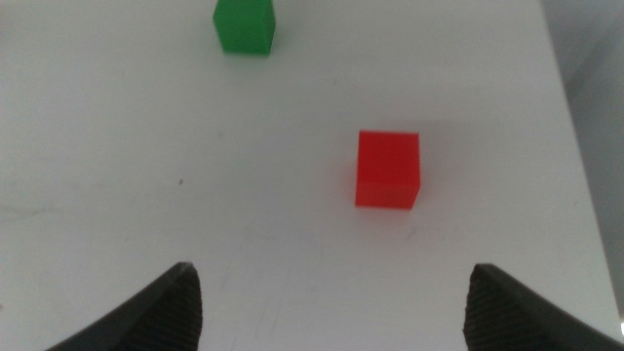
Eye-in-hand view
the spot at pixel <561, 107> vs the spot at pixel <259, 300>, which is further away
The spot at pixel <561, 107> is more distant.
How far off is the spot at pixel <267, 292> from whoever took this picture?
About 14.2 inches from the camera.
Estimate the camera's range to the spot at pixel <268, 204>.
Somewhere near 15.6 inches.
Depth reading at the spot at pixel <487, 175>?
Roughly 15.8 inches from the viewpoint.
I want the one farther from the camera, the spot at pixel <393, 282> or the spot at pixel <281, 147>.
I'd go with the spot at pixel <281, 147>.
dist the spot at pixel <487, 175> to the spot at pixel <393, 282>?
Looks like 5.3 inches.
